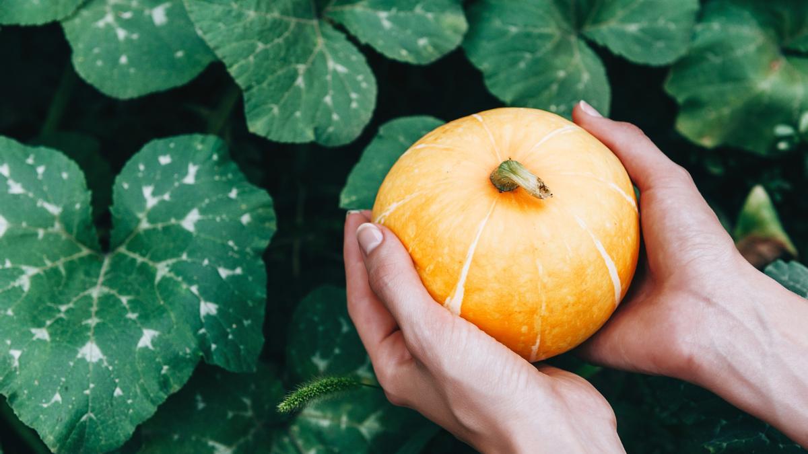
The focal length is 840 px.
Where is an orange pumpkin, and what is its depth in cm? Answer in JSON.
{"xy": [516, 224], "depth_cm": 44.2}
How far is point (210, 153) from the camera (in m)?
0.56
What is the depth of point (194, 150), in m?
0.56
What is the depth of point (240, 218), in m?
0.56
